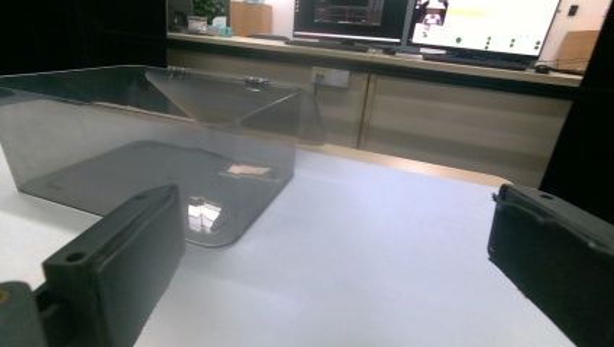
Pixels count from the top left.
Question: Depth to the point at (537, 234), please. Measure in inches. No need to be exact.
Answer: 3

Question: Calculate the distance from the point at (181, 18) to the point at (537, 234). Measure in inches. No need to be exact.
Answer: 90

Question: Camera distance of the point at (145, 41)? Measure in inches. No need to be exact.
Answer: 50

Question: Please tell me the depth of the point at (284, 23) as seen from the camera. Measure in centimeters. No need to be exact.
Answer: 401

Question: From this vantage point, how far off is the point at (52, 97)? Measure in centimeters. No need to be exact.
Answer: 23

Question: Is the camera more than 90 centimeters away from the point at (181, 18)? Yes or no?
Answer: Yes.

